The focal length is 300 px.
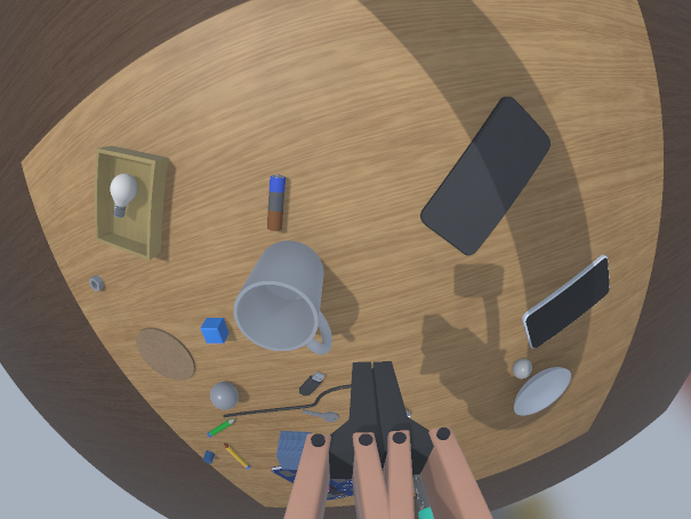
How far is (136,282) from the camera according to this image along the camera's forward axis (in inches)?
12.02

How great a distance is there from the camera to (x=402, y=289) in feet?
1.017

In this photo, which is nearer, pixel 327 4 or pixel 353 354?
pixel 327 4

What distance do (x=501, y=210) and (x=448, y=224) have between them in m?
0.060

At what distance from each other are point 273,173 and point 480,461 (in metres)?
0.690

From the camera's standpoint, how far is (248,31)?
199mm

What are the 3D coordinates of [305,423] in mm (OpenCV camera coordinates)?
(-60, 257, 411)

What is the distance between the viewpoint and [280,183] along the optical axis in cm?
24.8

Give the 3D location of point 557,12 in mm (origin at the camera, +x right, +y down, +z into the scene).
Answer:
(234, -261, 178)

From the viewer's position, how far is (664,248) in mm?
1094

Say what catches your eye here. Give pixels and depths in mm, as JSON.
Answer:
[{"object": "bulb", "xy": [122, 192], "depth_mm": 228}, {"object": "tray", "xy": [135, 218], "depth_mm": 268}, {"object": "phone", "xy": [487, 177], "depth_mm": 252}, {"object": "USB stick", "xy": [311, 383], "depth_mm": 355}, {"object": "block", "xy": [215, 330], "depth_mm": 304}, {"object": "mug", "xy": [281, 306], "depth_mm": 294}]

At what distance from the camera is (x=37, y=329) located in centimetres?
130.9

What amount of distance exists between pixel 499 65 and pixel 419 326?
292mm

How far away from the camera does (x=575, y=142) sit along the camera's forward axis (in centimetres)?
24.0

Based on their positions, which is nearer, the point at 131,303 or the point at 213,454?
the point at 131,303

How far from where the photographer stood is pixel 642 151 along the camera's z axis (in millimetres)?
237

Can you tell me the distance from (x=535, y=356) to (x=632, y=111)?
372 mm

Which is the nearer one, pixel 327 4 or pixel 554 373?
pixel 327 4
